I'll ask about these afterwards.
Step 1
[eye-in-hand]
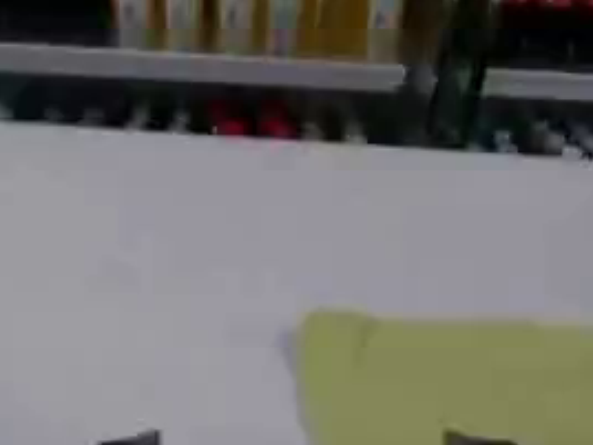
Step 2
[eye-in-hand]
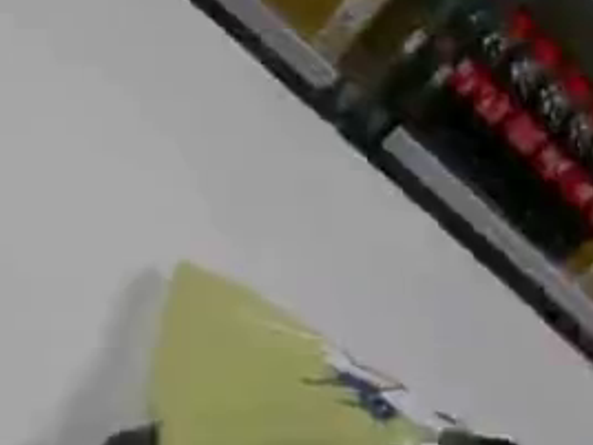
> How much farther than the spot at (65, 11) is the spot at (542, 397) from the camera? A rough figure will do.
116 millimetres
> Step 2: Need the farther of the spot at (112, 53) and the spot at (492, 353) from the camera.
the spot at (492, 353)
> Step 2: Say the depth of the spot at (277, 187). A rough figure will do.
388 millimetres
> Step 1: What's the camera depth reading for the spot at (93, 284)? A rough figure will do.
403 millimetres
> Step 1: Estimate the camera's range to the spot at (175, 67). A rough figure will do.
1065 millimetres
